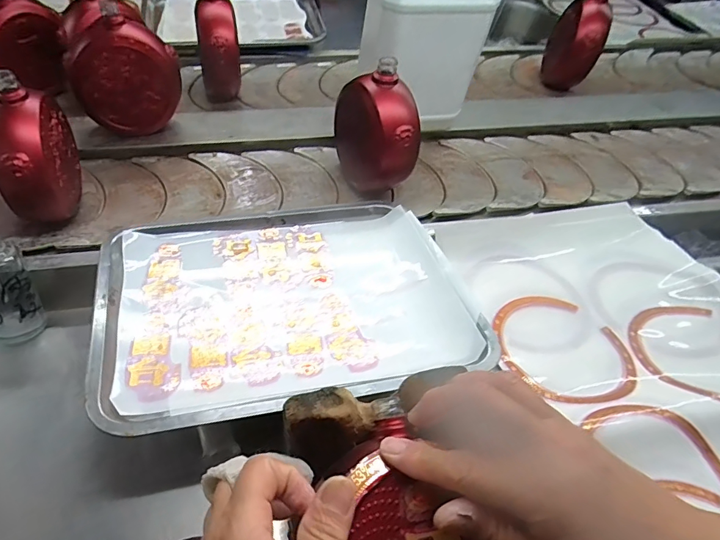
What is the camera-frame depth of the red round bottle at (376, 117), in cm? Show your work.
Edge pixels: (381, 57), (381, 193)
Physical span parallel to the image plane ≈ 17.1 cm
Span in pixels = 193 - 57 = 136 px
Focal length ≈ 450 px
Distance = focal length * physical span / span in pixels = 450 * 17.1 / 136 = 56.6 cm
